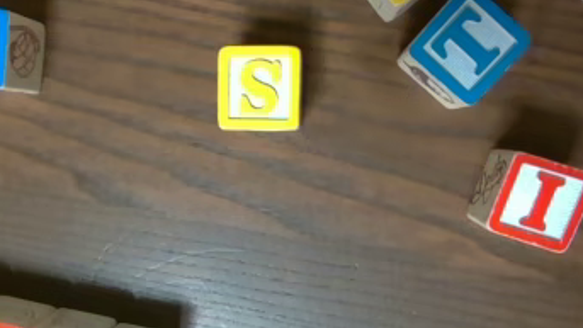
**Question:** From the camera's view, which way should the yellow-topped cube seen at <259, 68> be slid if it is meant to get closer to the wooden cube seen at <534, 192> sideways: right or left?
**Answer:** right

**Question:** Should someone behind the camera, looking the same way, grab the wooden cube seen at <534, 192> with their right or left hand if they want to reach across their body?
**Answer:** left

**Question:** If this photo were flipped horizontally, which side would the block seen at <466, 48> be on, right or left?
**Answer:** left

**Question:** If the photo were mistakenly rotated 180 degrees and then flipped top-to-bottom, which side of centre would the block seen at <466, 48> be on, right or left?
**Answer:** left

